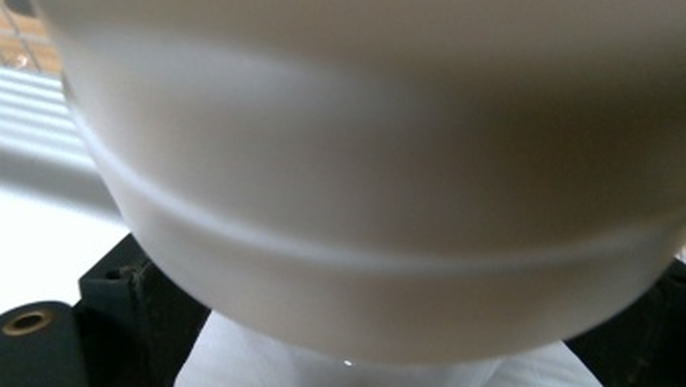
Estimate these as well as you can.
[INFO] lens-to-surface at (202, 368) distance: 0.129 m
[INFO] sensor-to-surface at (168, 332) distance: 0.080 m
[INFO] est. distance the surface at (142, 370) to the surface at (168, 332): 0.008 m
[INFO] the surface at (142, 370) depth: 0.074 m
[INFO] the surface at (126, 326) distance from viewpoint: 0.072 m
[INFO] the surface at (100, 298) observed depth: 0.071 m
